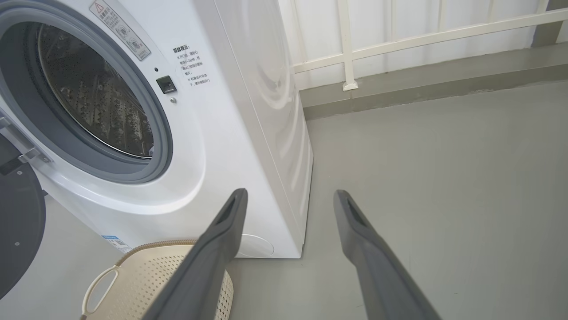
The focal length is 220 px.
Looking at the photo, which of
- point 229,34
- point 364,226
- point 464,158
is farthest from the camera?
point 464,158

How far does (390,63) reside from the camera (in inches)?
41.73

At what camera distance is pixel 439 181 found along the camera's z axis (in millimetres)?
590

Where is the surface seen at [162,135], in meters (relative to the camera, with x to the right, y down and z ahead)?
(-0.197, -0.040, 0.357)

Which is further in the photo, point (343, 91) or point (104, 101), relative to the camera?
point (343, 91)

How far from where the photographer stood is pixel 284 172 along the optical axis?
0.449 m

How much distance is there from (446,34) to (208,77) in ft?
3.490

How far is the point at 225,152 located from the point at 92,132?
385mm

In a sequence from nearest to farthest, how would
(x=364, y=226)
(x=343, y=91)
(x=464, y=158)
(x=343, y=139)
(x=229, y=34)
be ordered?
(x=364, y=226), (x=229, y=34), (x=464, y=158), (x=343, y=139), (x=343, y=91)

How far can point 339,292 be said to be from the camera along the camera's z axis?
0.449m

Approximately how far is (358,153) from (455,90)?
0.518 m

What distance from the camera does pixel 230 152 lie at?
1.102 feet

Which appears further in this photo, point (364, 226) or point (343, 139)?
point (343, 139)

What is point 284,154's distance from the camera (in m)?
0.460

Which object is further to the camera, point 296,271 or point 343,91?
point 343,91

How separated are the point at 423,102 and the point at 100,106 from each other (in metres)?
1.121

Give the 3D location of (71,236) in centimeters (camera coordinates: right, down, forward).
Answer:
(-88.4, 32.0, 87.8)

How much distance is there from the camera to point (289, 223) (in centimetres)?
44.3

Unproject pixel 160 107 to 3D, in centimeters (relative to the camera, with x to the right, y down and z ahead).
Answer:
(-18.4, -7.9, 32.8)

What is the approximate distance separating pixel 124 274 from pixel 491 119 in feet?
3.873

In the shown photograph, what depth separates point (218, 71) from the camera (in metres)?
0.263

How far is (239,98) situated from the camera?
0.297m

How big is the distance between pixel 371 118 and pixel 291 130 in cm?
54.5
